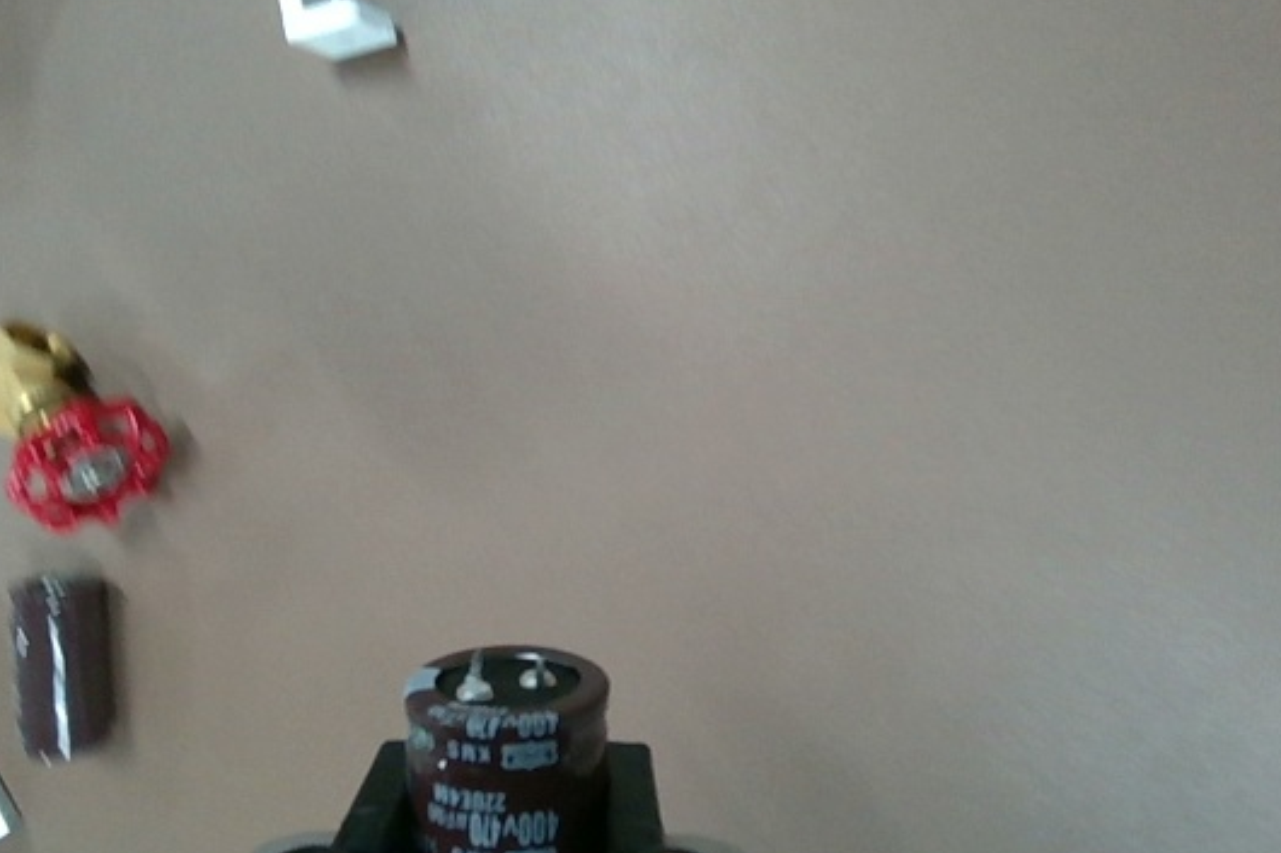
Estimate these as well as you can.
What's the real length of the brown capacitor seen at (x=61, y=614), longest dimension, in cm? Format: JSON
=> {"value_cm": 6.5}
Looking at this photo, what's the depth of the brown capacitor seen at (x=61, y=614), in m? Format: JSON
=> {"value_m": 0.331}
